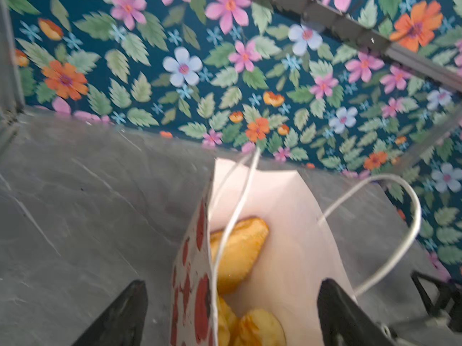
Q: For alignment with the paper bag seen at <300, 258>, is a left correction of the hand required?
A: No
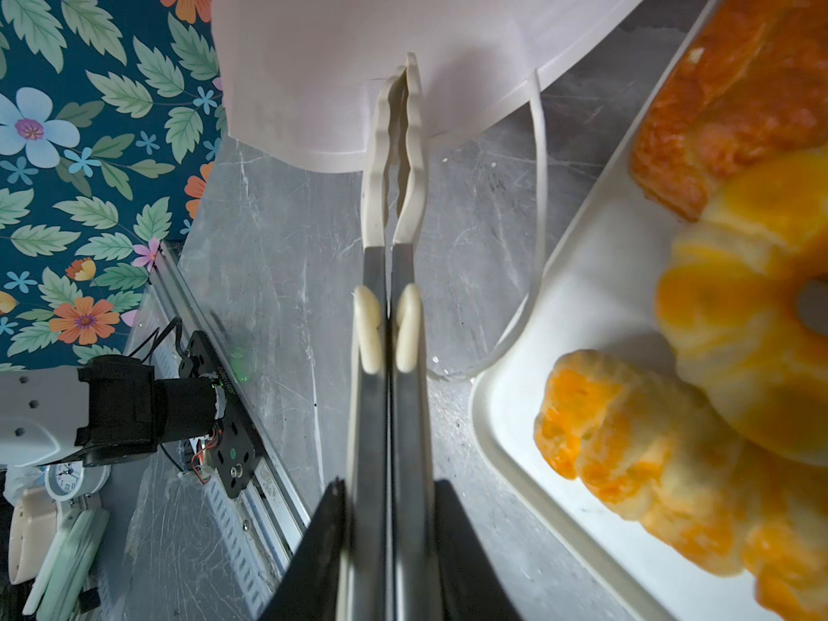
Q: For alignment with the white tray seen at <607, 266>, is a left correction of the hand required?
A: No
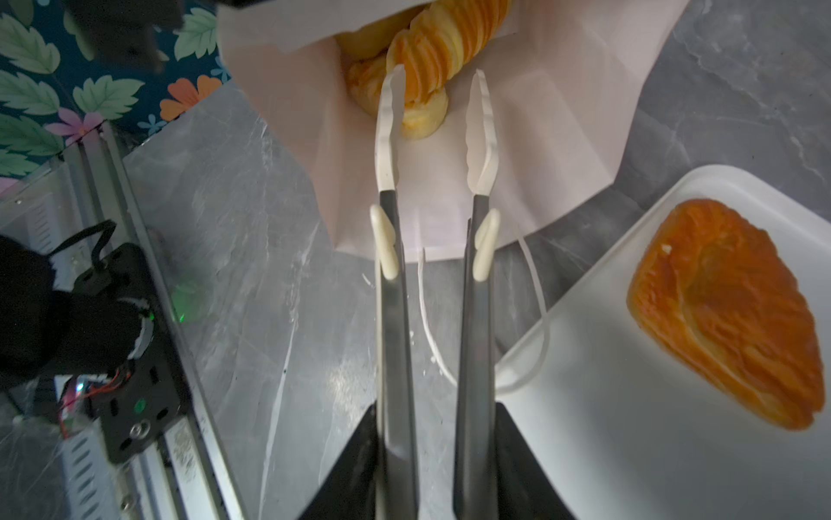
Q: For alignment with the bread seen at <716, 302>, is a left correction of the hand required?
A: No
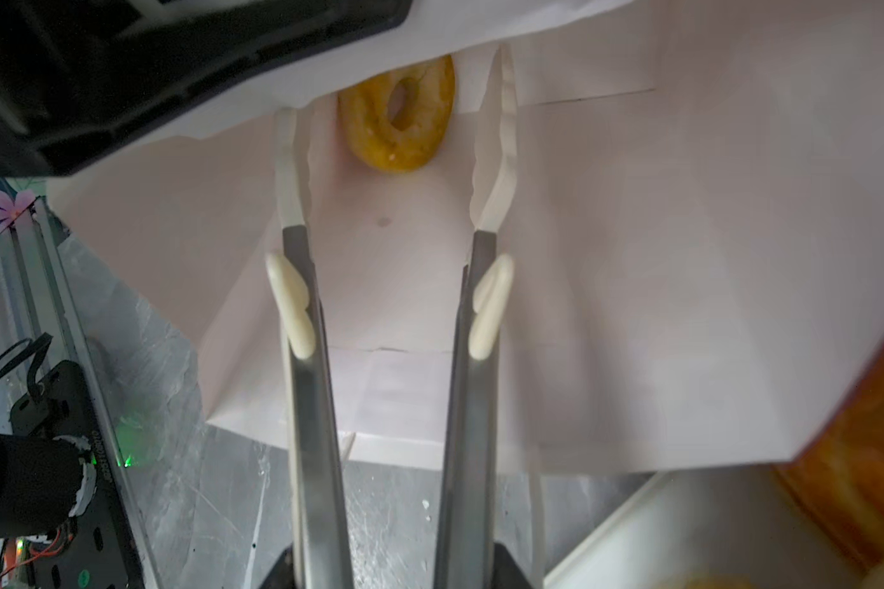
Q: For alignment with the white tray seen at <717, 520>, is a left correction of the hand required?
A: No
